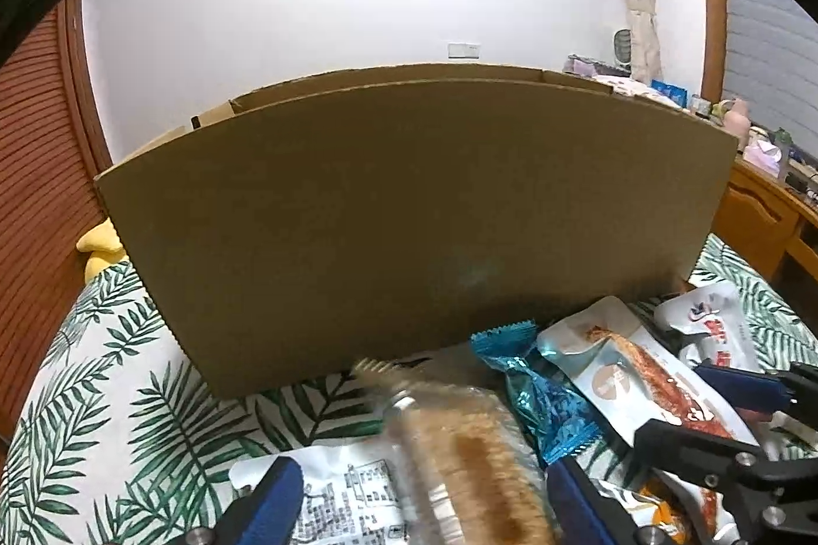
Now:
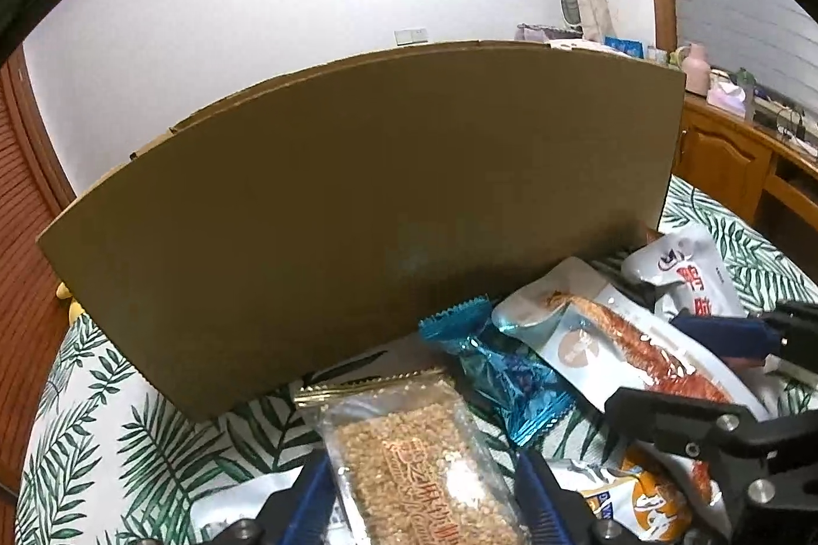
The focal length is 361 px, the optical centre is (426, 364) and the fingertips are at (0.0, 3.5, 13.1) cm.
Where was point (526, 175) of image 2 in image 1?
[576, 213]
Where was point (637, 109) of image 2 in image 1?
[693, 168]
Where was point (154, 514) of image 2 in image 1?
[164, 486]
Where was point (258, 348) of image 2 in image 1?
[304, 337]
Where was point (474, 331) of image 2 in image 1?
[521, 352]
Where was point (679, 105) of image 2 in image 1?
[728, 168]
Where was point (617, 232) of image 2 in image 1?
[654, 278]
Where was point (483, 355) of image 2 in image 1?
[529, 376]
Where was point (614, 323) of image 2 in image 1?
[646, 363]
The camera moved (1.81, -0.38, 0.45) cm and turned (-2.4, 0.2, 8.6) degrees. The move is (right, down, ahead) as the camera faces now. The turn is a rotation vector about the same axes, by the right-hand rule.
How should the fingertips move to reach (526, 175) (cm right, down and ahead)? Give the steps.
Match in image 1: (576, 213)
Lens distortion: too large to triangulate
Depth: about 13.0 cm
Right of the camera: about 4.1 cm
Down from the camera: about -7.8 cm
Offset = (right, down, depth) - fingertips = (4.1, -7.8, 13.0) - (0.0, 3.5, 13.1) = (4.1, -11.3, -0.1) cm
Between the fingers? no
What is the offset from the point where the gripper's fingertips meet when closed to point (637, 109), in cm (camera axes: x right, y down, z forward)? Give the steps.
Match in image 1: (693, 168)
Lens distortion: too large to triangulate
Depth: about 11.8 cm
Right of the camera: about 10.2 cm
Down from the camera: about -12.3 cm
Offset = (right, down, depth) - fingertips = (10.2, -12.3, 11.8) - (0.0, 3.5, 13.1) = (10.2, -15.8, -1.3) cm
Between the fingers? no
